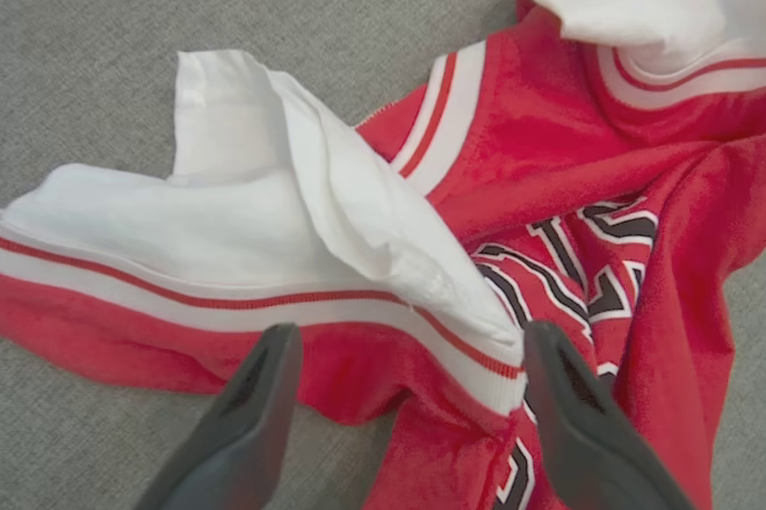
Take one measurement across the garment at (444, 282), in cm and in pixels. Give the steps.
Actual size ~ 23.5 cm
Opposite edges: (55, 171), (729, 364)
Size in pixels = sqrt((729 - 55)**2 + (364 - 171)**2) = 701 px
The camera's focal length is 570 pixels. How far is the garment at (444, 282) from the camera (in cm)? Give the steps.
Distance from the camera = focal length * actual size / size in pixels = 570 * 23.5 / 701 = 19.1 cm
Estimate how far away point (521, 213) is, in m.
0.191
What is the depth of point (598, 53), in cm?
21.4
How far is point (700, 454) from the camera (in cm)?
19.3
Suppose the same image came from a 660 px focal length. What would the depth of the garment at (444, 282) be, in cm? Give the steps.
Distance from the camera = focal length * actual size / size in pixels = 660 * 23.5 / 701 = 22.1 cm
